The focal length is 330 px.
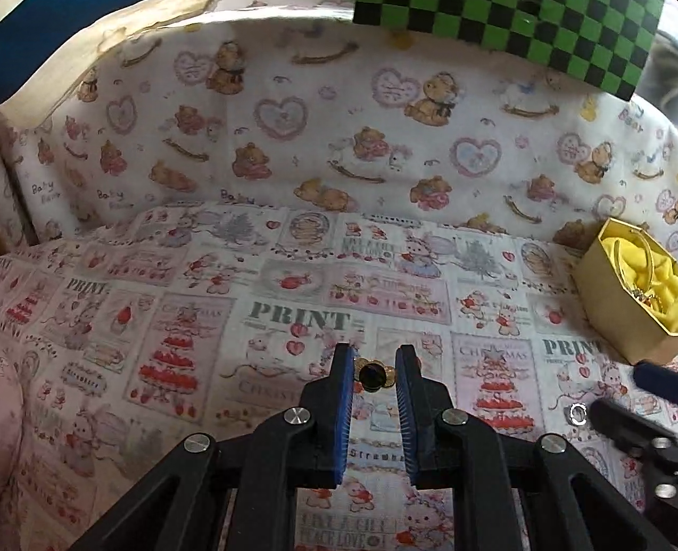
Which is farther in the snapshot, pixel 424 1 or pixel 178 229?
pixel 178 229

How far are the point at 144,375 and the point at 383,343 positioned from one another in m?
0.132

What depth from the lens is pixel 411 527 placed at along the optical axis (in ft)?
0.344

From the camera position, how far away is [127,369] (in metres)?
0.151

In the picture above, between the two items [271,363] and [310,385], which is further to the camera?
[271,363]

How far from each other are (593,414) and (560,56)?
0.619 ft

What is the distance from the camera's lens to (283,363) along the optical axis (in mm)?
156

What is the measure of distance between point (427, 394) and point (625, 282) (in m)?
0.218

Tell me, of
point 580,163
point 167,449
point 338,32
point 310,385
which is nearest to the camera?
point 310,385

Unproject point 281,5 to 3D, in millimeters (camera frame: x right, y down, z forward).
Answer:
(-56, -226, 203)

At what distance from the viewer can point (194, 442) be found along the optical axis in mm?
70

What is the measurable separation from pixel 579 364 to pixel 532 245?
0.354ft

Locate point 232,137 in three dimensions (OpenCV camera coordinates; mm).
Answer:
(-76, -95, 205)

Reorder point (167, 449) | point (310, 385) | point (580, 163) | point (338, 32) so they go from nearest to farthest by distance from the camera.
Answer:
1. point (310, 385)
2. point (167, 449)
3. point (338, 32)
4. point (580, 163)

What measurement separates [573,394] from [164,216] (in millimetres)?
318

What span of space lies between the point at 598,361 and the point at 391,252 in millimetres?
162

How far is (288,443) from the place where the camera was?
7.2cm

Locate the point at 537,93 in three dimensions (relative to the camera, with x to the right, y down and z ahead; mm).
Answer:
(120, -113, 151)

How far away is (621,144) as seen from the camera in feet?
0.511

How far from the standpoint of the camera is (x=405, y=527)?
10.5 cm

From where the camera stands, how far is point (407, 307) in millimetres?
183

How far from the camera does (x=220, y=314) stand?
173mm

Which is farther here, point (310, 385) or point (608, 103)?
point (608, 103)
